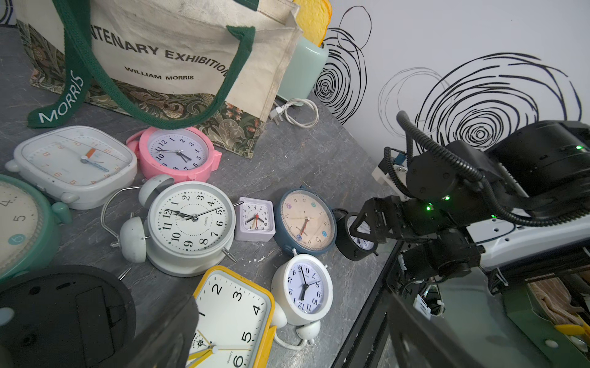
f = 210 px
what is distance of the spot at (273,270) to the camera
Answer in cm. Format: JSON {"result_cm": 33.1}
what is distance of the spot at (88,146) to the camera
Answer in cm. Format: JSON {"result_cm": 26.6}
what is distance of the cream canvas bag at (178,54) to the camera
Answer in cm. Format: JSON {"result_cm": 25.7}
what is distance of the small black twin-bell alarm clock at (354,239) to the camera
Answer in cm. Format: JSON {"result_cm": 39.7}
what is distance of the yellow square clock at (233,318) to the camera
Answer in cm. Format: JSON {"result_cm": 24.5}
